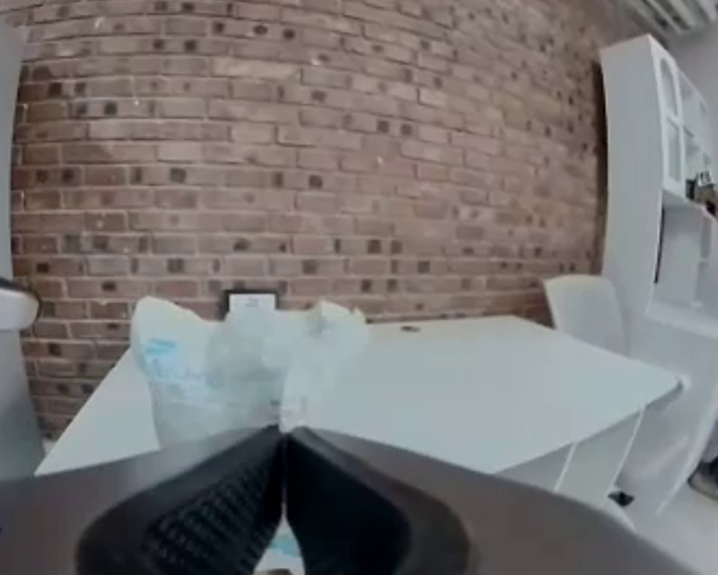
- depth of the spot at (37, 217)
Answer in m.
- about 0.580 m
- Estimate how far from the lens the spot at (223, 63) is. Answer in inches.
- about 27.4 in
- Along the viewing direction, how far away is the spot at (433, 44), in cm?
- about 92.4 cm
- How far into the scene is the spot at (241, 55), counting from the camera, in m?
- about 0.709 m
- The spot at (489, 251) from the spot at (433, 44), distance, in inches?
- about 28.4 in
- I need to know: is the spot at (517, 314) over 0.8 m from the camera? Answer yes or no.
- yes
